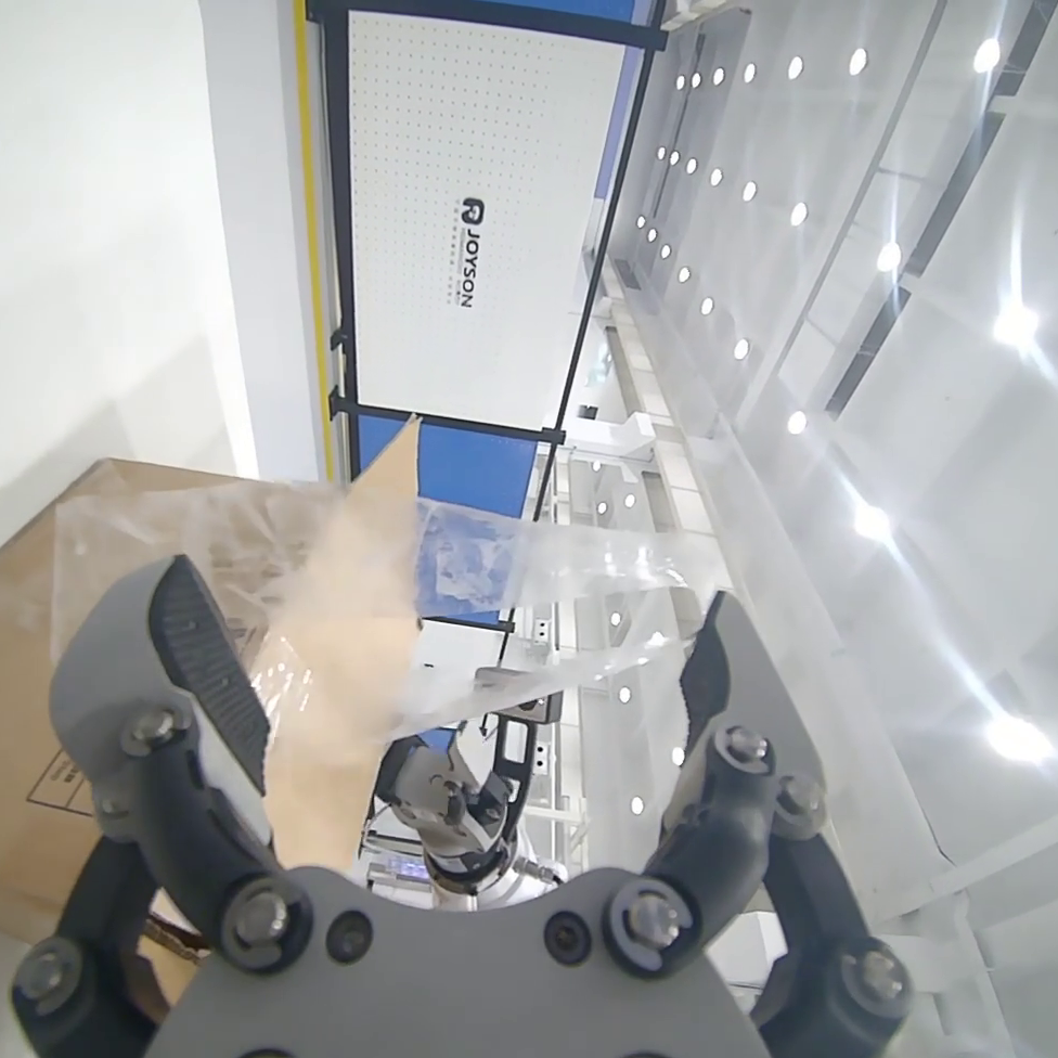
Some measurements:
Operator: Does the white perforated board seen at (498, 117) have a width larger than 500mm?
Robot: yes
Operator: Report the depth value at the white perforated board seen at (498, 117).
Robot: about 178.5cm
